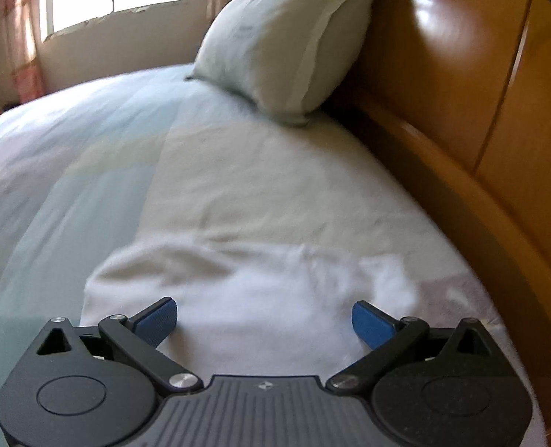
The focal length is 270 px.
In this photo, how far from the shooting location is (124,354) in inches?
2.50

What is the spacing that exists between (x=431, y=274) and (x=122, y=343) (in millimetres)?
245

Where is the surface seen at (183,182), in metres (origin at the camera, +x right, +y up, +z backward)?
(-0.109, 0.050, -0.314)

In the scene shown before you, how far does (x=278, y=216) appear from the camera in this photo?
0.272 meters

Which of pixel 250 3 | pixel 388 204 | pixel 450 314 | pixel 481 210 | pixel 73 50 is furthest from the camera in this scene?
pixel 73 50

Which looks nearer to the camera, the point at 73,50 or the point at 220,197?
the point at 220,197

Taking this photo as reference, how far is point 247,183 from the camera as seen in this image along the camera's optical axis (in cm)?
31.5

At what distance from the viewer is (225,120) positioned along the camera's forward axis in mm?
473

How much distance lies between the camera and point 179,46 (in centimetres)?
184.8

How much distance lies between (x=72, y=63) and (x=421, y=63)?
8.824 ft

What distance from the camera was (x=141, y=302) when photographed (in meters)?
0.146

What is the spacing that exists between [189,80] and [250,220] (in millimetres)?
735

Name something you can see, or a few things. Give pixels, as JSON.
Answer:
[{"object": "white garment", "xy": [260, 291]}]

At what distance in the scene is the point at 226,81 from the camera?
0.607 metres

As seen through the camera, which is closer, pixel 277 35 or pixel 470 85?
pixel 470 85

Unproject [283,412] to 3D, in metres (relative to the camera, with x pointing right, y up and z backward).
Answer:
(0.002, -0.037, -0.045)

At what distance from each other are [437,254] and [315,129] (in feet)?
0.995

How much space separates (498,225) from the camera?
20.0 cm
